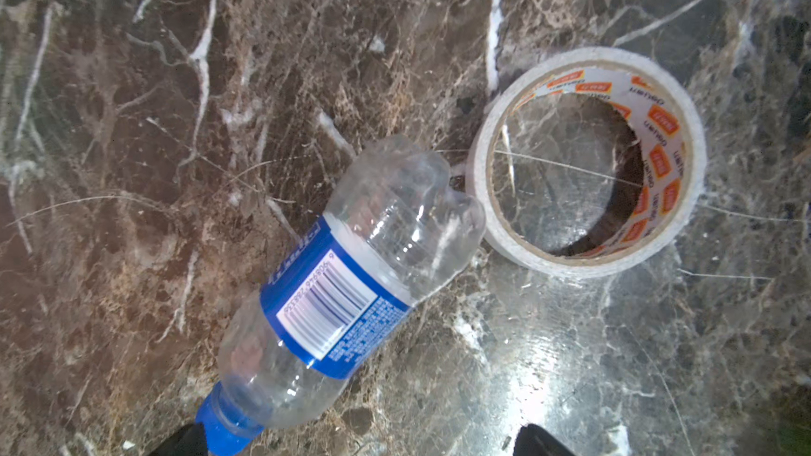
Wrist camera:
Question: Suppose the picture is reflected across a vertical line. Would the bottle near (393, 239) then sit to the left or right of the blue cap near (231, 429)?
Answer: left

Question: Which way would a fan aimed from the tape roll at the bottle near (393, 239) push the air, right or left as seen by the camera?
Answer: left

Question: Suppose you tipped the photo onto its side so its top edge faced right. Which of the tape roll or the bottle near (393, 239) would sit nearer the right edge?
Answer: the tape roll

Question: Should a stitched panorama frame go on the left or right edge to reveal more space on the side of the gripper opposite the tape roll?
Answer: left

